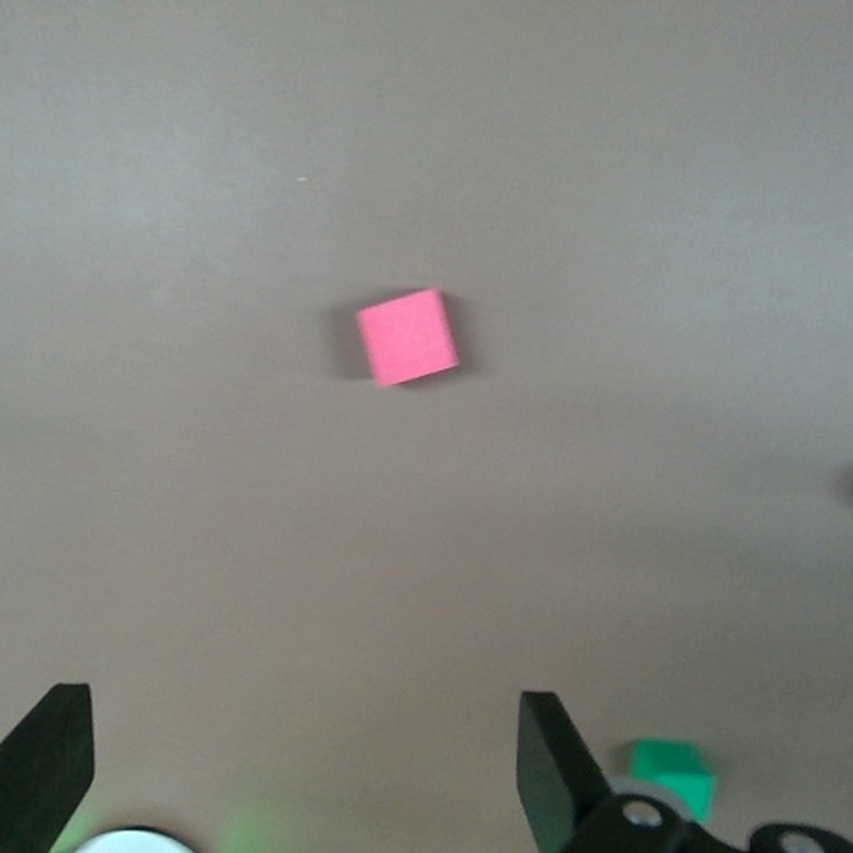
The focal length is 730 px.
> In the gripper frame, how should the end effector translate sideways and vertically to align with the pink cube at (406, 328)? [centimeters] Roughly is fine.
5 cm to the right, then 12 cm up
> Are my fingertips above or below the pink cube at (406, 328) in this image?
below
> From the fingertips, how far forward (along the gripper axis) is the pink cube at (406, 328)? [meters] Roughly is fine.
0.38 m
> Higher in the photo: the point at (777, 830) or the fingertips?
the fingertips
